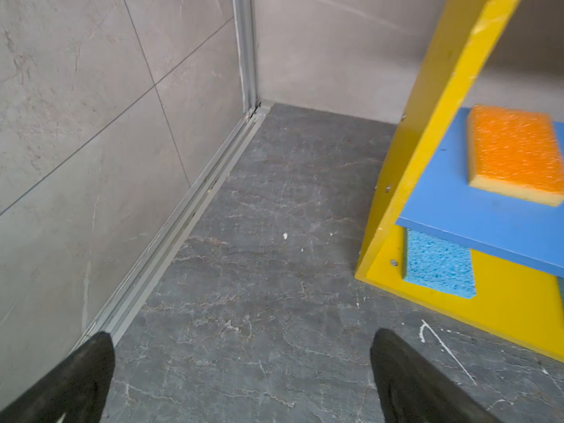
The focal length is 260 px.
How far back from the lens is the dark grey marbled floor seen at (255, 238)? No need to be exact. 0.43 m
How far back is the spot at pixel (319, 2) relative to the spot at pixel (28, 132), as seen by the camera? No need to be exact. 0.25 m
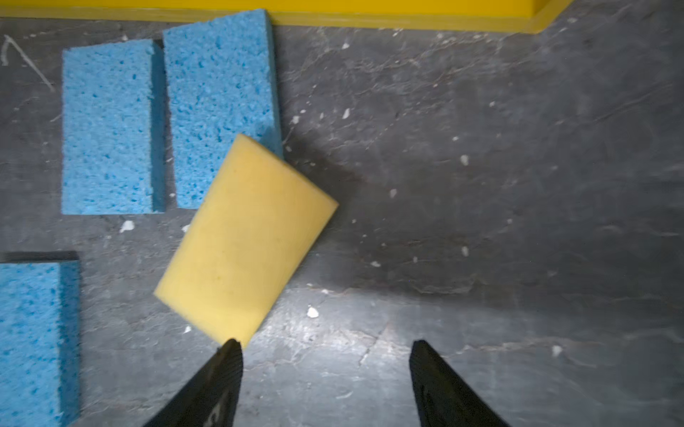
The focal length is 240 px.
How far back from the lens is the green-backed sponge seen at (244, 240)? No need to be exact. 0.15 m
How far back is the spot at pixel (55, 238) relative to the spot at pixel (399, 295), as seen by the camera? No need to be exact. 0.04 m
